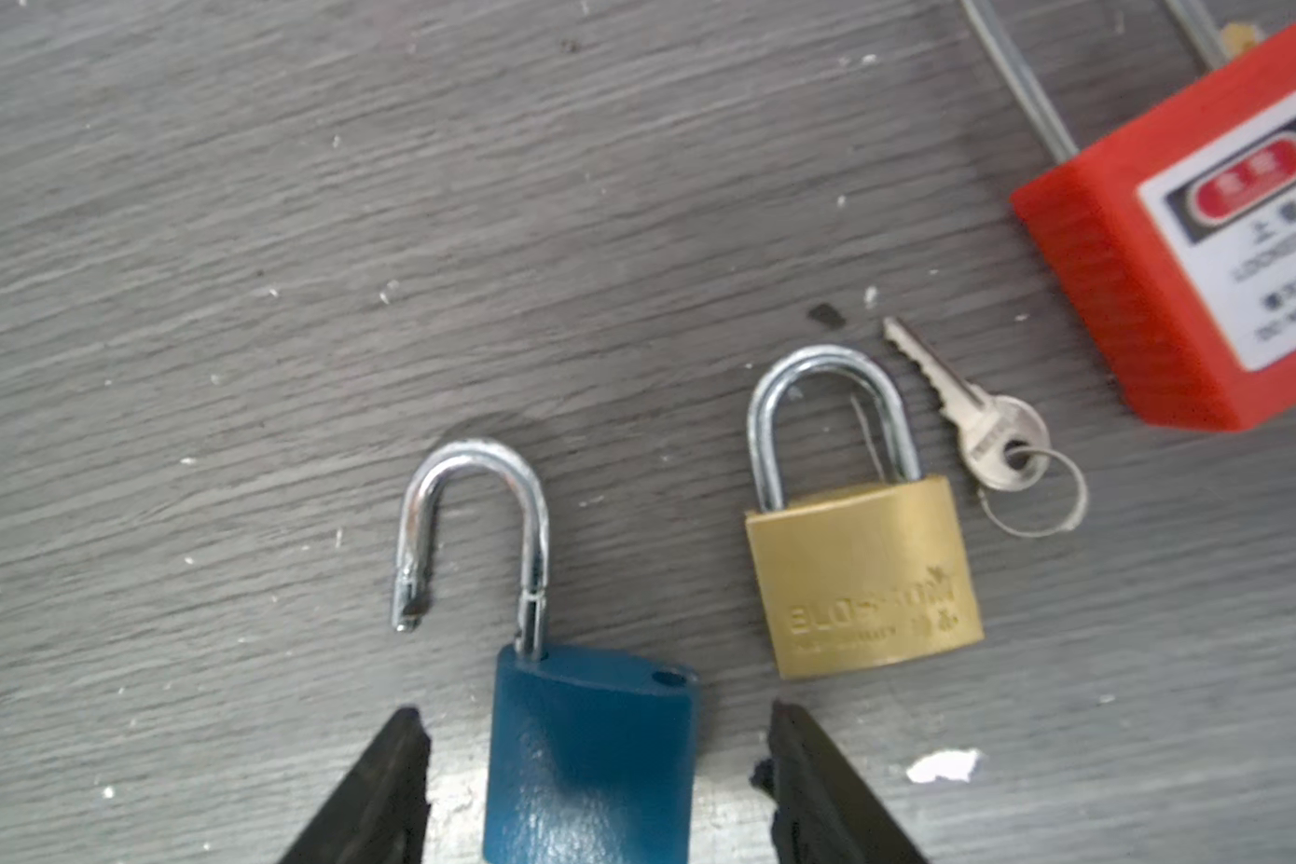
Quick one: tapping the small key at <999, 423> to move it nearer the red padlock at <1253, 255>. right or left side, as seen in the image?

left

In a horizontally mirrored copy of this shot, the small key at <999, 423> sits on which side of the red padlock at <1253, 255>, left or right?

right

